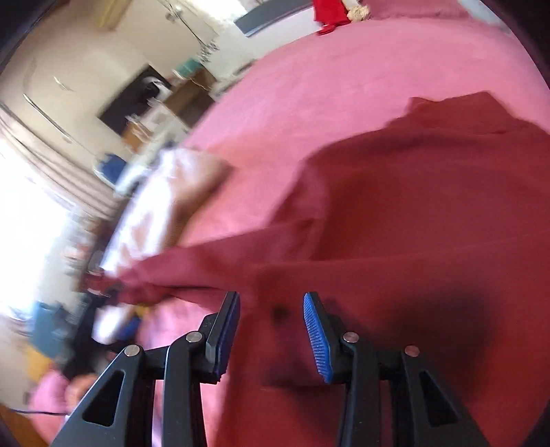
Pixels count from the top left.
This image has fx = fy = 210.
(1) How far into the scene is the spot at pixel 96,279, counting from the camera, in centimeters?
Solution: 25.5 cm.
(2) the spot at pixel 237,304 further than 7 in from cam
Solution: Nope.
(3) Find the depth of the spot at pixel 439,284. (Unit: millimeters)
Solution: 83 mm.
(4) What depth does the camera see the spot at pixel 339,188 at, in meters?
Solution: 0.146 m.
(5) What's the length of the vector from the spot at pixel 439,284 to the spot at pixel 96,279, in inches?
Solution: 16.2 in.
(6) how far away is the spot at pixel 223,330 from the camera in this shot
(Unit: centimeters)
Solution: 8.0 cm.
